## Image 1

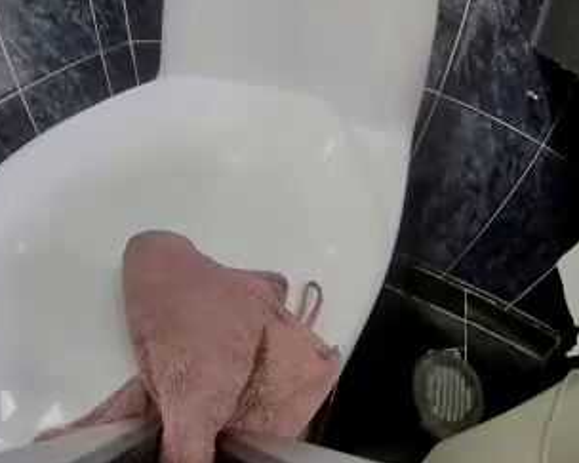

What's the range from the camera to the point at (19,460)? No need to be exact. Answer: 0.04m
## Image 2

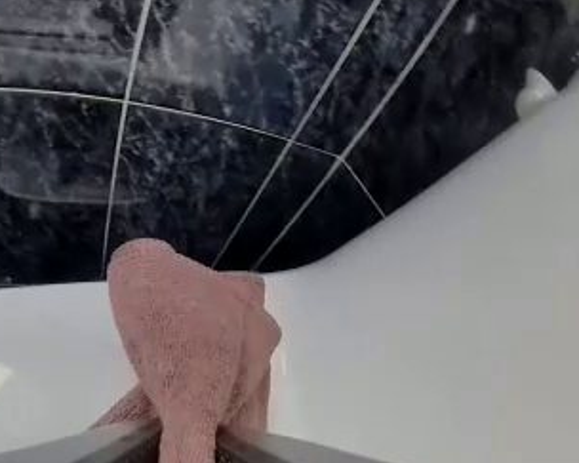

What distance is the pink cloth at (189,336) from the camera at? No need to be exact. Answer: 0.10m
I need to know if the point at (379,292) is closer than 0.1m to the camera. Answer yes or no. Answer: no
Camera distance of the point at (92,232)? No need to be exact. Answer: 0.39m
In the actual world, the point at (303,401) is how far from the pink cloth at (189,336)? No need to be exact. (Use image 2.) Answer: 0.13m
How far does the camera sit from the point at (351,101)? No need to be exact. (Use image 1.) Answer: 0.39m
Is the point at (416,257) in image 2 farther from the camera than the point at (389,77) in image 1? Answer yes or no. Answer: no
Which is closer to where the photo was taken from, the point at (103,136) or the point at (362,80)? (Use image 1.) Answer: the point at (103,136)
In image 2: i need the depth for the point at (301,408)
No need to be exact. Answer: 0.18m
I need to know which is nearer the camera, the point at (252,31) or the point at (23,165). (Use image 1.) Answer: the point at (23,165)
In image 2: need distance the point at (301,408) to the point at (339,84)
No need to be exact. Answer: 0.38m
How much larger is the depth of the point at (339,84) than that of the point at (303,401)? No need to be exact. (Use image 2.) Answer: 0.20m
